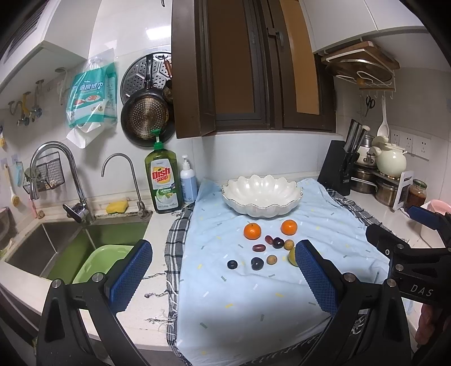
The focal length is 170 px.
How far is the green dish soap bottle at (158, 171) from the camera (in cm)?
58.4
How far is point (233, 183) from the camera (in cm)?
67.2
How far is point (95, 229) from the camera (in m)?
0.57
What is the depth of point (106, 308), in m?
0.05
